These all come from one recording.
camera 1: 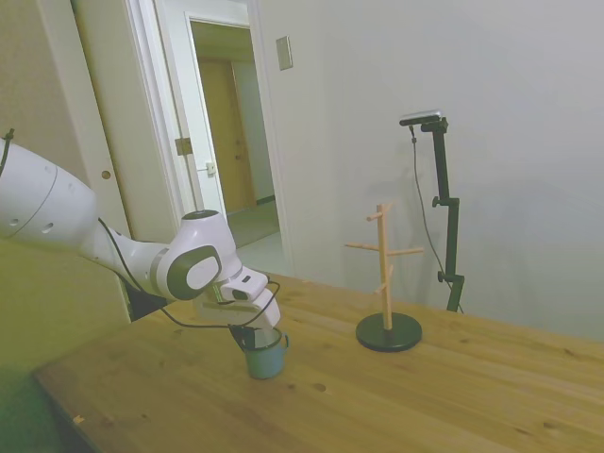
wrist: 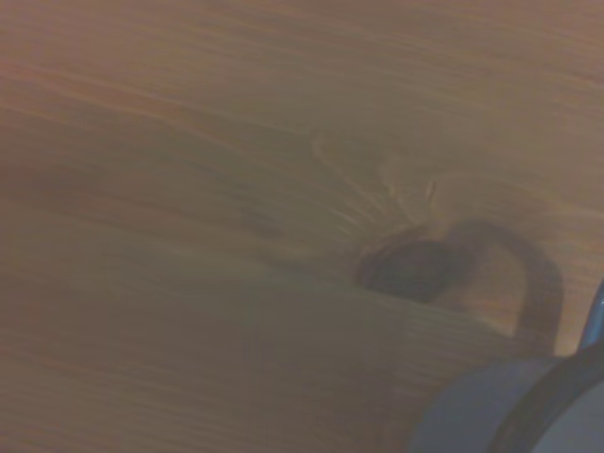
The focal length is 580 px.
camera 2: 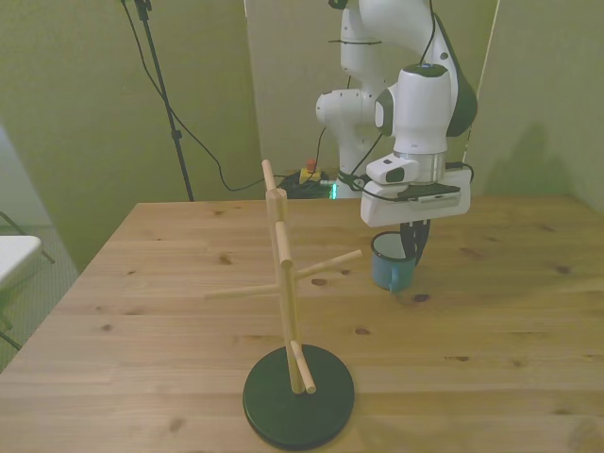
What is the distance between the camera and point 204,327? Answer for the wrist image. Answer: 18.2 cm
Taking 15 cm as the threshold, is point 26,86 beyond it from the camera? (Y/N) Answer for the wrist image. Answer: Y
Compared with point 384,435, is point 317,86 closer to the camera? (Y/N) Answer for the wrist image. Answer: N
